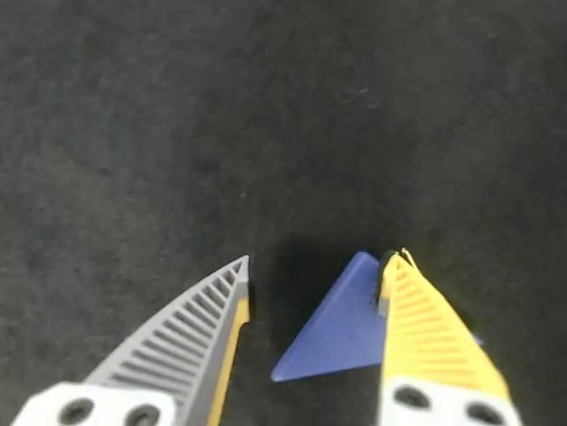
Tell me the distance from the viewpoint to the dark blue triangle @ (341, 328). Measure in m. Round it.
0.12
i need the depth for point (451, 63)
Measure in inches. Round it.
4
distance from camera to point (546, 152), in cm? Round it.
11
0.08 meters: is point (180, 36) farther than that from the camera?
yes
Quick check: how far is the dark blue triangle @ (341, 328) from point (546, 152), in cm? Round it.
8
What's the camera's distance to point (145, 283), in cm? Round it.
11
